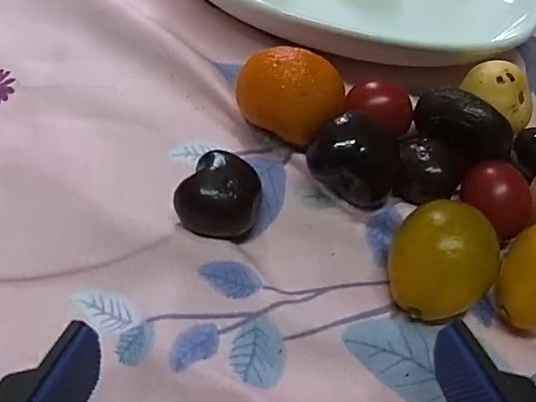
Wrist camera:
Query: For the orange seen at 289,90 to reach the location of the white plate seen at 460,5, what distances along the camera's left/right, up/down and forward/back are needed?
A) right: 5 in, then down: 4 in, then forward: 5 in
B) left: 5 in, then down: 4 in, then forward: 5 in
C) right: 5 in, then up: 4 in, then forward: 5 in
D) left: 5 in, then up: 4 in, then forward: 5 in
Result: C
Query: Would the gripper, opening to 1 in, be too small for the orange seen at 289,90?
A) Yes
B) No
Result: A
